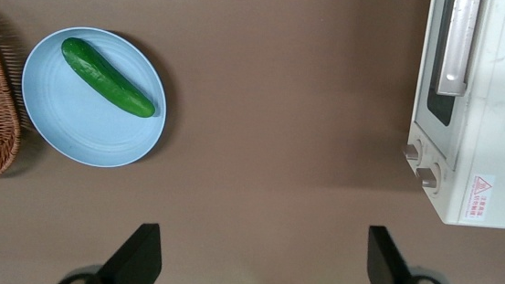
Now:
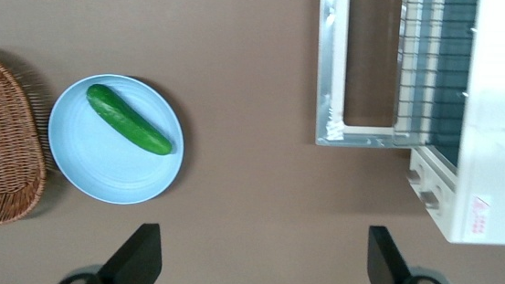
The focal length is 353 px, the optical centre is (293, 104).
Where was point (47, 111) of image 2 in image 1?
[20, 65]
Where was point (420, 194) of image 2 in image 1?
[417, 170]
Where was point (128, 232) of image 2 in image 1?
[109, 196]
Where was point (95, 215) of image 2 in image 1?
[75, 177]
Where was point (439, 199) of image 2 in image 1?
[437, 177]
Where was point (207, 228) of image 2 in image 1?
[192, 196]
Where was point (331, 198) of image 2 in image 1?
[323, 170]
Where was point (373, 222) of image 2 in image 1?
[365, 197]
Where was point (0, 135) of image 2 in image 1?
out of view
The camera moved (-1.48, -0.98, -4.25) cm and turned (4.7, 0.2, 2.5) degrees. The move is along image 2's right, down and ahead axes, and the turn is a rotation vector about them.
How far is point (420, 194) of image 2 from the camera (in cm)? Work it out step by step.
Same point in image 1: (417, 170)
Lens distortion: small
With the camera's turn undone = (417, 170) rotated by (-4.7, -0.2, -2.5) degrees = (421, 195)
Parallax in x = 421 - 420 = 1 px, too small to triangulate
Depth: about 48.8 cm
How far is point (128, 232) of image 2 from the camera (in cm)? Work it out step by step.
Same point in image 1: (109, 196)
Lens distortion: small
With the camera's turn undone = (109, 196) rotated by (-4.7, -0.2, -2.5) degrees = (108, 236)
Parallax in x = 108 - 128 = -20 px
Pixels from centre = 108 - 293 = -185 px
Depth = (focal length * move right - pixels from centre * move ahead) / parallax = (353 * (-1.48) - (-185) * (-4.25)) / (-20) = (-522.44 - 786.25) / (-20) = -1308.69 / (-20) = 65.4 cm
